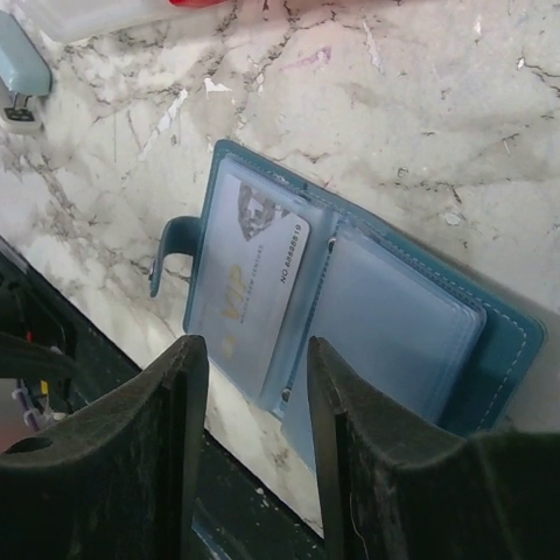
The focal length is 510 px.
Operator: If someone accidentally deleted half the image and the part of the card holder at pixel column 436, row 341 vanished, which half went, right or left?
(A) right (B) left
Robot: (A) right
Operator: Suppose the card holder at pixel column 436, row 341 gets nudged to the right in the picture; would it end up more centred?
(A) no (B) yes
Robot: (A) no
